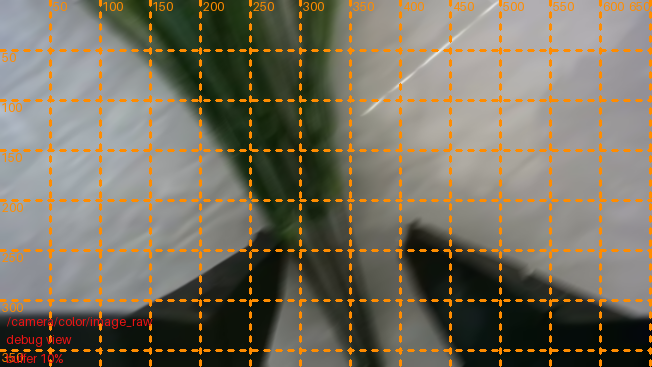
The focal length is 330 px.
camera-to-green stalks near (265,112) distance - 9.6cm
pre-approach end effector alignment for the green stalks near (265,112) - left by 2.9cm and up by 4.3cm
